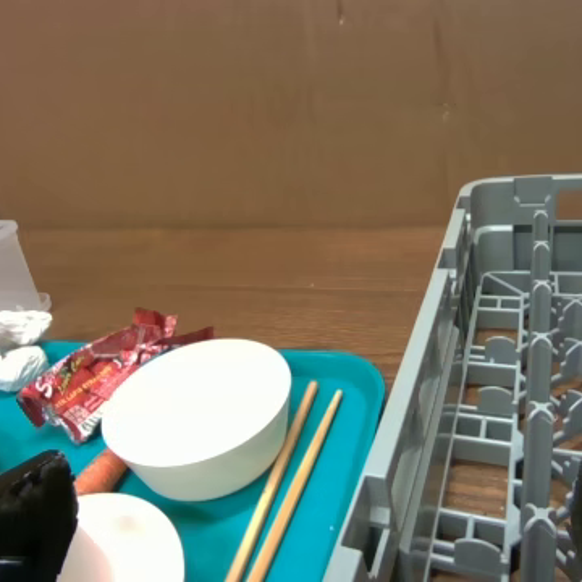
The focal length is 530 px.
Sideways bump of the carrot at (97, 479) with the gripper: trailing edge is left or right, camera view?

right

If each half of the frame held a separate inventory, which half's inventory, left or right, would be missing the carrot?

right

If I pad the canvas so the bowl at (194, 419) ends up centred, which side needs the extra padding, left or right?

left

